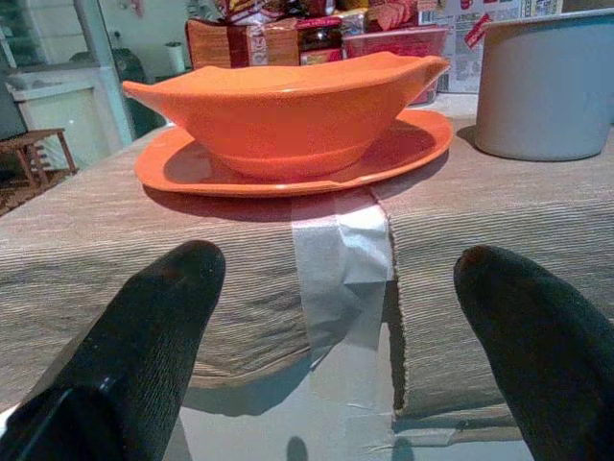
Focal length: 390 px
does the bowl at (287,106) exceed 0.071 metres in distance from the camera yes
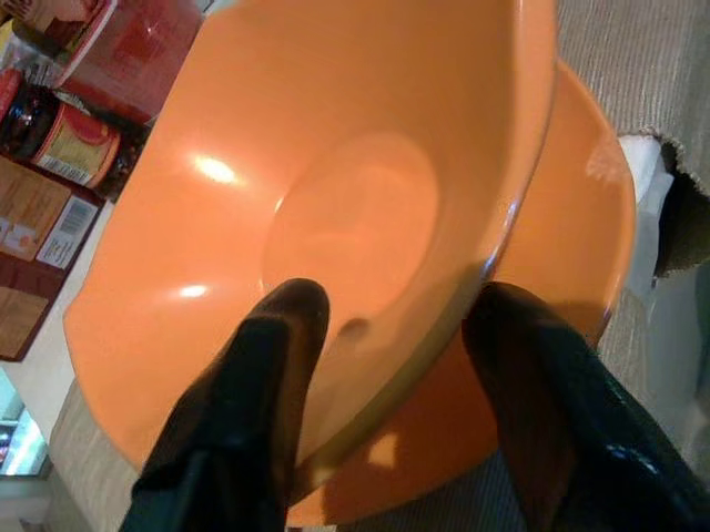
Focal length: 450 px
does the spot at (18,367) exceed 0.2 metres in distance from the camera yes
